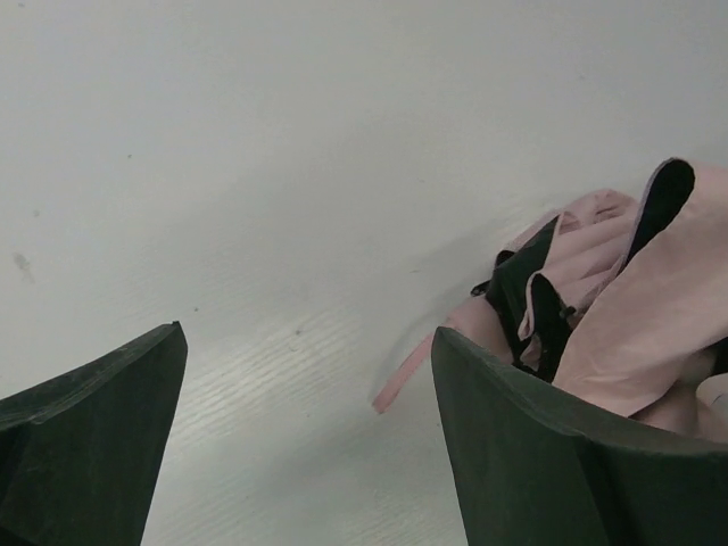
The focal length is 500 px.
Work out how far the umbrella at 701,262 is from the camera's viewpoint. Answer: Close to 19.2 centimeters.
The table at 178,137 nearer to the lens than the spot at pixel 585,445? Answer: Nope
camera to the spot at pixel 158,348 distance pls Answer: Somewhere near 12.1 centimeters.
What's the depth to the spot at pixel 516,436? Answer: 8.5 centimeters, roughly.
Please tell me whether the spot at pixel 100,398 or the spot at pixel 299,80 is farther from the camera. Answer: Farther: the spot at pixel 299,80
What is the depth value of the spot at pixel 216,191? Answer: It's roughly 34.3 centimeters from the lens.
